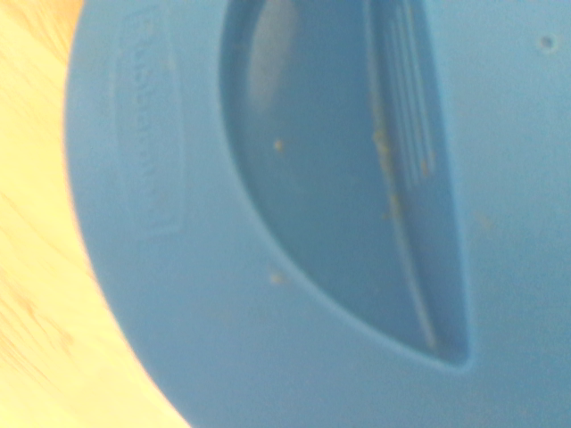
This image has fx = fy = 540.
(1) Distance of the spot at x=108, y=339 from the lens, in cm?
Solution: 42.0
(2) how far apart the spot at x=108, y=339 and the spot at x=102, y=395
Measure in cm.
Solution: 4.5
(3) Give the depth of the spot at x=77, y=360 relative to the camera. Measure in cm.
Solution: 42.3
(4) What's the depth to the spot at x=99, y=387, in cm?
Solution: 42.5
